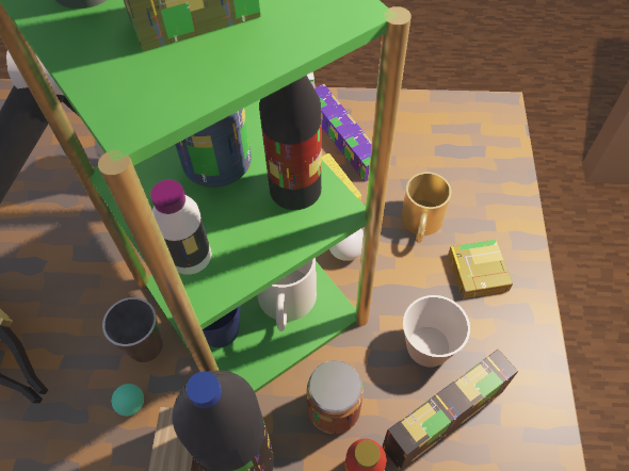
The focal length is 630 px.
What's the camera depth reading for the jar located at (335, 396)? I need it in cm.
roughly 78.7 cm
In terms of distance to the camera, which is greater: the bottle located at (365, 464) or the mug located at (425, 195)?
the mug
Compute the depth of the box located at (344, 132) in camera coordinates. I need it in cm.
roughly 108.6 cm
Camera-wise, the spot at pixel (138, 61) or the spot at pixel (461, 346), which is closer?
the spot at pixel (138, 61)
Which is the more distant of the spot at pixel (129, 88) and the spot at pixel (77, 261)?
the spot at pixel (77, 261)
Is the spot at pixel (334, 157) less than 60 cm from the camera? True or false?
false
